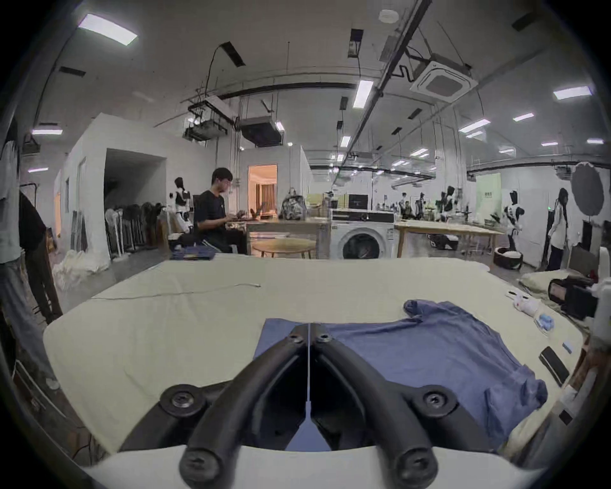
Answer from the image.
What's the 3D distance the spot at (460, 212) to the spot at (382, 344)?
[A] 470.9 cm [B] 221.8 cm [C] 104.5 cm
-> A
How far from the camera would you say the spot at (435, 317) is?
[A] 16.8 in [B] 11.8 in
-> A
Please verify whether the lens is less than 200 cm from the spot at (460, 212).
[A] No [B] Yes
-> A
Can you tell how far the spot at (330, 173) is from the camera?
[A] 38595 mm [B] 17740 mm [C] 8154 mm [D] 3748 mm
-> C
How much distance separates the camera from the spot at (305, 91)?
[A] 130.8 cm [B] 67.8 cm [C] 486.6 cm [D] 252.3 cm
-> C
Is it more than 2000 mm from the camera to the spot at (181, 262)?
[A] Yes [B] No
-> B
